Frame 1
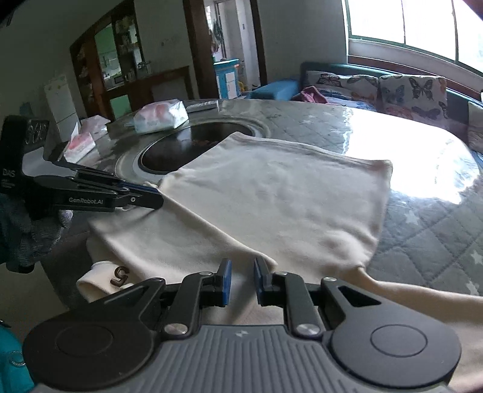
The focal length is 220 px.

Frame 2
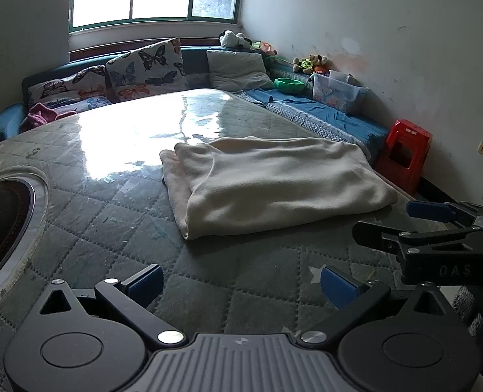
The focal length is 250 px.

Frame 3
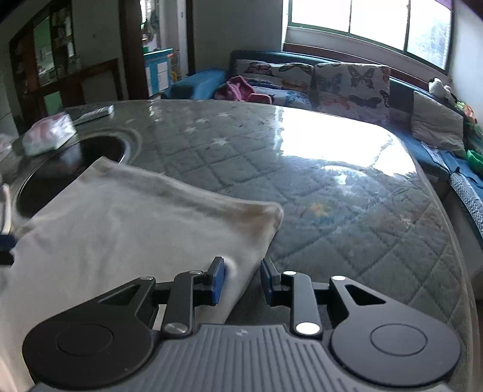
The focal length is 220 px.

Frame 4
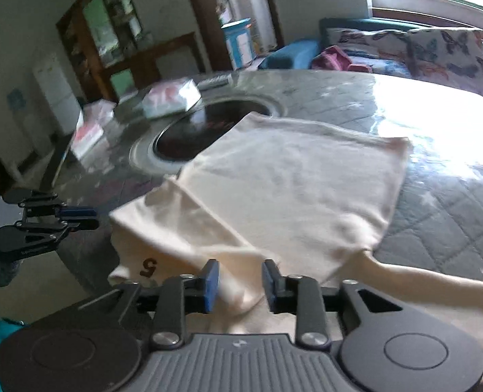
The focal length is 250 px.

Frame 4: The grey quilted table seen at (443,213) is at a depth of twenty-one centimetres.
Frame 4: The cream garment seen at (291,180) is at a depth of thirty centimetres.
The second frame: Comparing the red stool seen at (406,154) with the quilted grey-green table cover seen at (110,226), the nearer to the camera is the quilted grey-green table cover.
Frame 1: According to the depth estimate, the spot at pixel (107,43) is two hundred ninety-six centimetres from the camera.
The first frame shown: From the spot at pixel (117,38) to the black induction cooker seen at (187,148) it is three hundred sixty-nine centimetres.
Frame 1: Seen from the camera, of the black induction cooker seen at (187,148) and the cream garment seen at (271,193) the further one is the black induction cooker.
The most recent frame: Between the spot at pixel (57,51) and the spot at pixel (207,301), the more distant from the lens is the spot at pixel (57,51).
